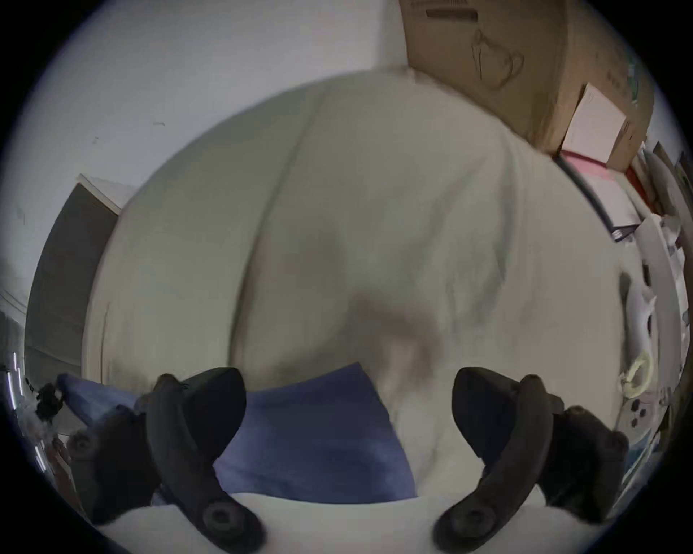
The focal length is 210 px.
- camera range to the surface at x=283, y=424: 4.5 in
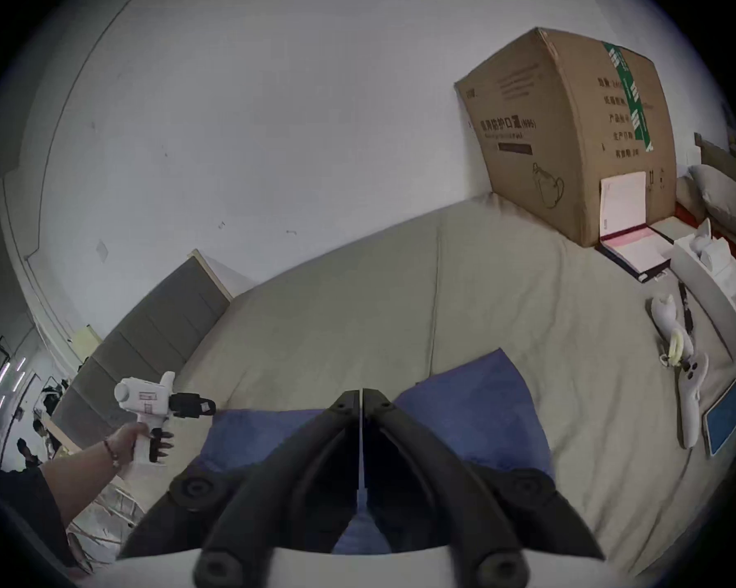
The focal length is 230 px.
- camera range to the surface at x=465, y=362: 13.1 in
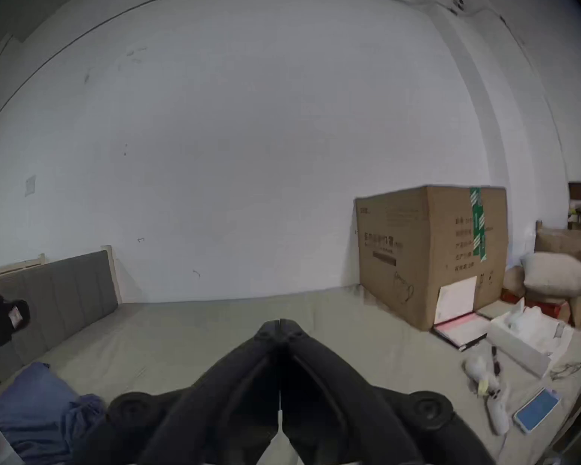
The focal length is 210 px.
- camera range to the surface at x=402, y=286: 29.3 in
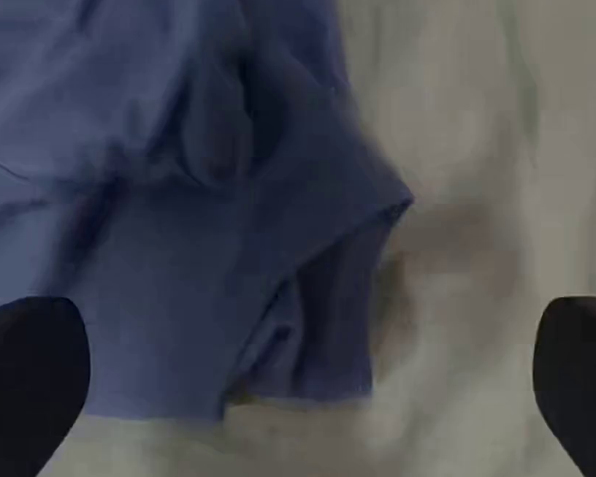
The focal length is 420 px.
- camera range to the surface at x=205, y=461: 5.2 in
